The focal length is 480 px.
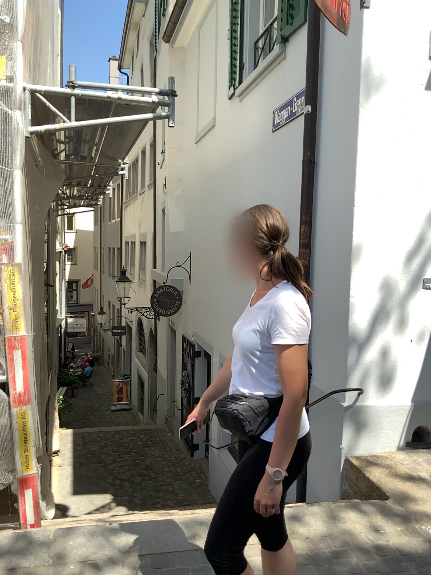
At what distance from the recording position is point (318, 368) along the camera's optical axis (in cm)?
384

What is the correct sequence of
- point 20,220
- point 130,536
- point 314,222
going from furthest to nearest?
point 314,222 → point 20,220 → point 130,536

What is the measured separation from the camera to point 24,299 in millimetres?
3352

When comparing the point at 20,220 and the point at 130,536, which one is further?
the point at 20,220

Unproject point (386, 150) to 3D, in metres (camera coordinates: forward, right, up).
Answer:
(3.33, 1.18, 0.94)

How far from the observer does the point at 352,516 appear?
2.66 metres

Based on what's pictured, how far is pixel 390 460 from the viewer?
11.0ft

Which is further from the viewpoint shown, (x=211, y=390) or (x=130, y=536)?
(x=130, y=536)

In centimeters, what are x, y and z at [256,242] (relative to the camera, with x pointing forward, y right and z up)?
(156, 13, 14)

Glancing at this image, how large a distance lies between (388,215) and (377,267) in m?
0.37

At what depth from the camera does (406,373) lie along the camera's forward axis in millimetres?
3480

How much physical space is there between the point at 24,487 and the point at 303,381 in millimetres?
2764

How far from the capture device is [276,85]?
4492mm

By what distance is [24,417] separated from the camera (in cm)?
338

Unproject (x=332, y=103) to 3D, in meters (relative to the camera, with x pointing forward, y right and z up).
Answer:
(3.60, 0.87, 1.37)

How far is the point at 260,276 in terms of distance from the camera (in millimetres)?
1613

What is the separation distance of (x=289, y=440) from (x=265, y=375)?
21 centimetres

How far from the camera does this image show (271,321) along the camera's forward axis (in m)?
1.48

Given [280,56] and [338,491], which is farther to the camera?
[280,56]

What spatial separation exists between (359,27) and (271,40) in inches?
57.4

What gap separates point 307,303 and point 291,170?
3.09 m

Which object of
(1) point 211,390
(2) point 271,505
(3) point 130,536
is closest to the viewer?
(2) point 271,505

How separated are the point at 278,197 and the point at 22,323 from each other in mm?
2468
